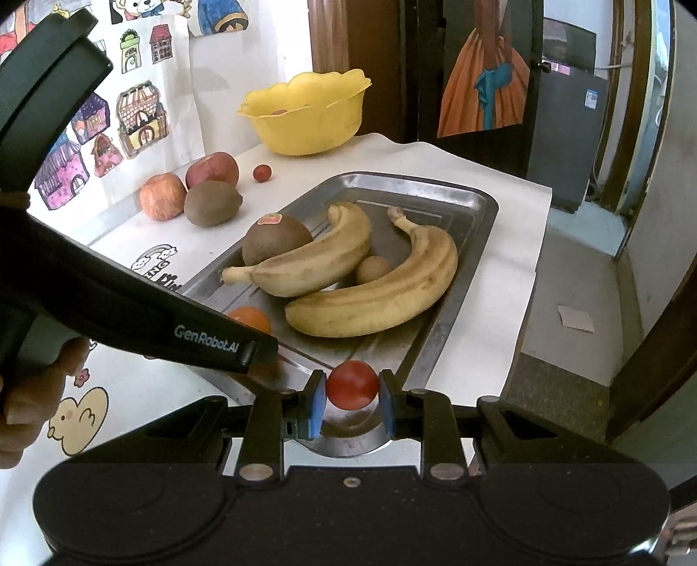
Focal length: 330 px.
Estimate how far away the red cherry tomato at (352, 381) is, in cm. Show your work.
Actual size ≈ 2.2 cm
Opposite edges: (352, 360), (352, 410)
Size in the image = 410 − 360 = 50 px
Distance = focal length × actual size / size in the image = 330 × 2.2 / 50 = 14.5 cm
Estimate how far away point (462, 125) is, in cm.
82.5
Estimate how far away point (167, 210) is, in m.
0.343
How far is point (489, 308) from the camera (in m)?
0.227
